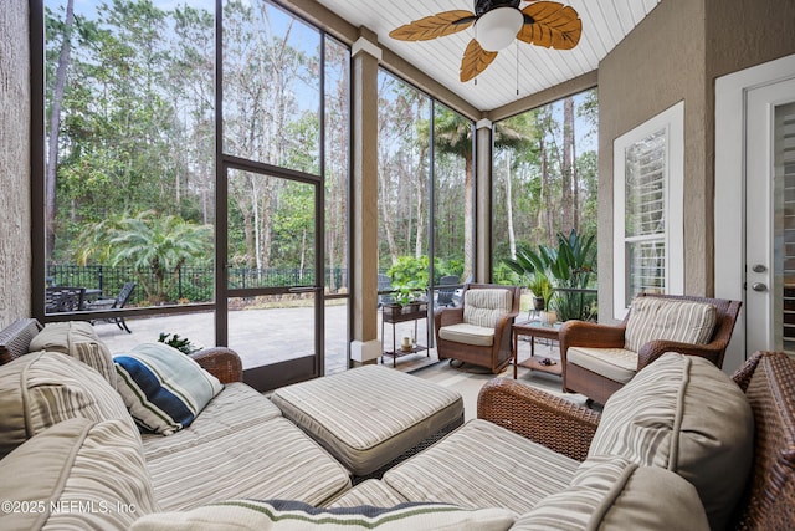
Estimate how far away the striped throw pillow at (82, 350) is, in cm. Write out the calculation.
Edge pixels: (30, 341), (116, 378)
Actual size ≈ 35.1 cm
Size in pixels = √((116 − 30)² + (378 − 341)²) = 94 px
Focal length ≈ 330 px
Distance from the camera = focal length × actual size ÷ size in pixels = 330 × 35.1 ÷ 94 = 123.2 cm
